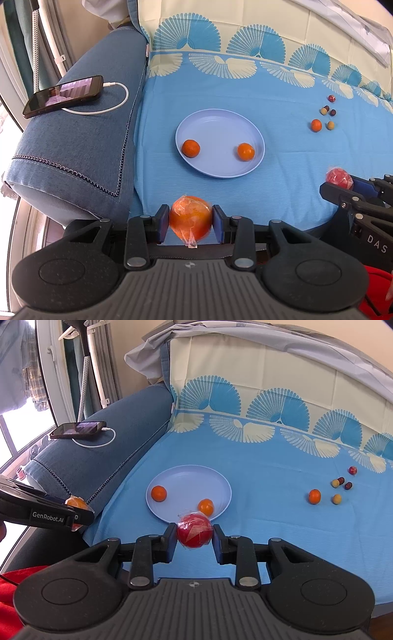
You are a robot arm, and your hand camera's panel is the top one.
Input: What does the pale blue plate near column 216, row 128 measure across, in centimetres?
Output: 20.3 cm.
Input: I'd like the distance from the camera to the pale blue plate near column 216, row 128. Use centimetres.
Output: 44.2 cm.
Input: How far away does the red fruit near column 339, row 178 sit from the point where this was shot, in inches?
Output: 5.8 in.
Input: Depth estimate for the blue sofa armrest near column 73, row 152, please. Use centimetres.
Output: 22.4 cm.
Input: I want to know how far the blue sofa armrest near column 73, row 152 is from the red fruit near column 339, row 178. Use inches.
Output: 13.3 in.
